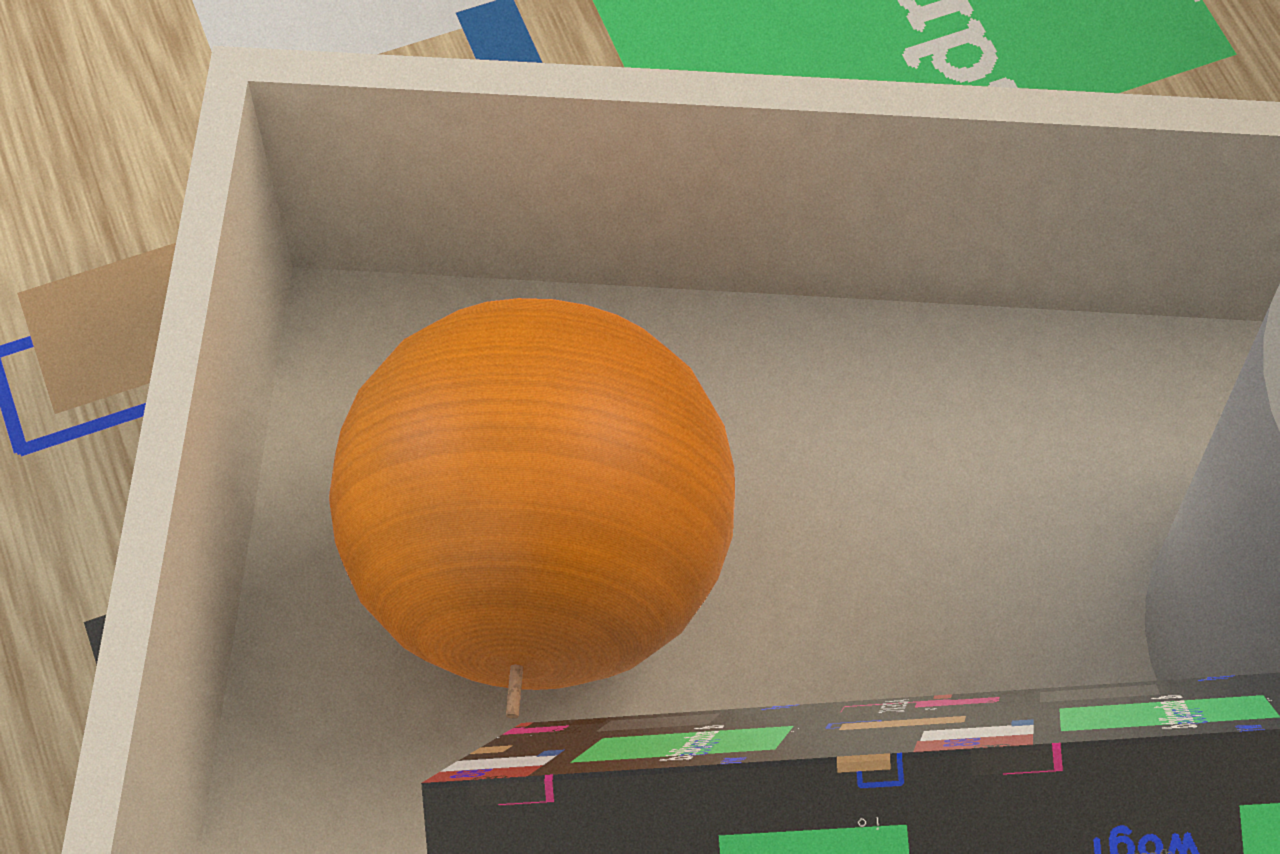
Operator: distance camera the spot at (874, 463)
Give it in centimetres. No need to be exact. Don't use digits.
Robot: Fifty-three centimetres.
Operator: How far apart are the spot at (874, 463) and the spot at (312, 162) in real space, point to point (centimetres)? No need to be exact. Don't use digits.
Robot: Fourteen centimetres.
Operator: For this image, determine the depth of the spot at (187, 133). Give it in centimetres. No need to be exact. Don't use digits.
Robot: Fifty-eight centimetres.
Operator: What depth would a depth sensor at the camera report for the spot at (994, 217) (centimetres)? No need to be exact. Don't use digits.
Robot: Fifty-two centimetres.
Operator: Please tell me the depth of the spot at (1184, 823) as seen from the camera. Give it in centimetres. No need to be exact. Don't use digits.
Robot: Thirty-four centimetres.
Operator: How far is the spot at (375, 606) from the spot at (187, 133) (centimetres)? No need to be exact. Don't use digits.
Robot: Sixteen centimetres.
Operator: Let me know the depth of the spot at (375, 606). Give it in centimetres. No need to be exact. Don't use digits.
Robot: Forty-seven centimetres.
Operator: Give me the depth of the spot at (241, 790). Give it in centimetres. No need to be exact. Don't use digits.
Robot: Forty-nine centimetres.
